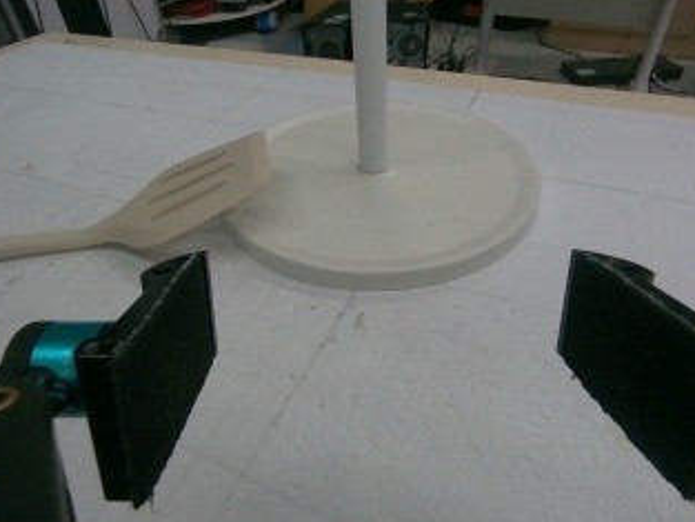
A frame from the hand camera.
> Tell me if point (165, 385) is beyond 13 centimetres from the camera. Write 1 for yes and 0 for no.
0
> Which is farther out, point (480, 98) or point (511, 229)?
Point (480, 98)
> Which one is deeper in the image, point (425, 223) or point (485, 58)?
Point (485, 58)
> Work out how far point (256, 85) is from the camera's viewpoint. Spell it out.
Forty-seven centimetres
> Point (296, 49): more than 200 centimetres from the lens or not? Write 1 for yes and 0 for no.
1
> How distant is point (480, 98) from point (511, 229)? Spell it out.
Twenty centimetres
